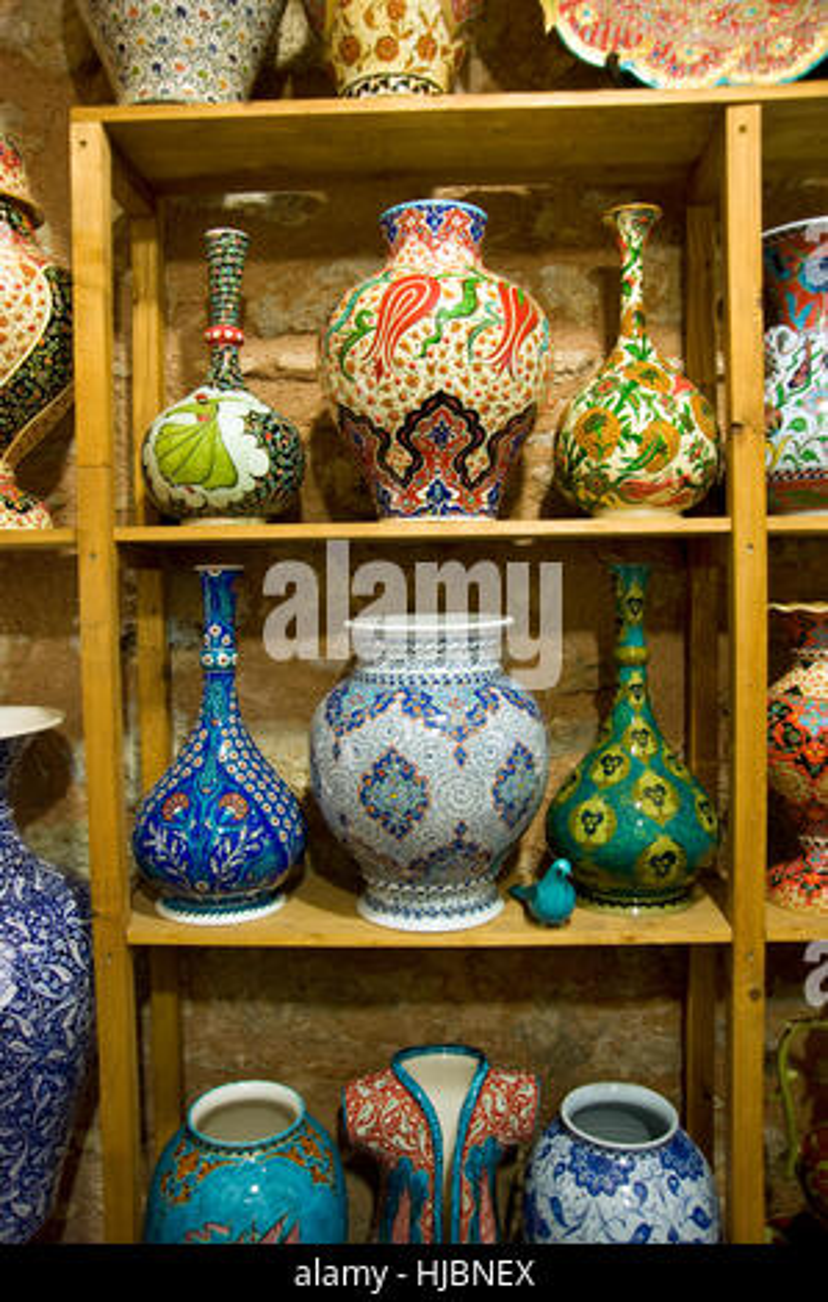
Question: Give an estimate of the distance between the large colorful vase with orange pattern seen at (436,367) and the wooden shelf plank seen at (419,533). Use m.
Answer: 0.15

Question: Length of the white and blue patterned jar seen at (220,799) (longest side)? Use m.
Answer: 0.34

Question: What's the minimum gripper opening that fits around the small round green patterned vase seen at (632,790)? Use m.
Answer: 0.14

